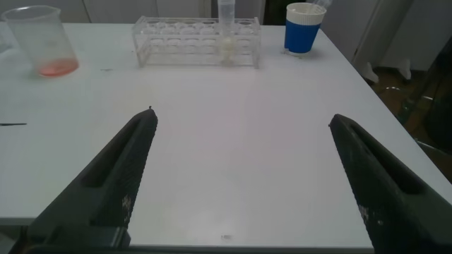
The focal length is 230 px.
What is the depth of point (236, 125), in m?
0.331
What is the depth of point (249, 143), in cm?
30.5
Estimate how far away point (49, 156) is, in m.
0.286
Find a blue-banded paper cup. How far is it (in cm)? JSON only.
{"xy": [305, 13], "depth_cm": 43.5}
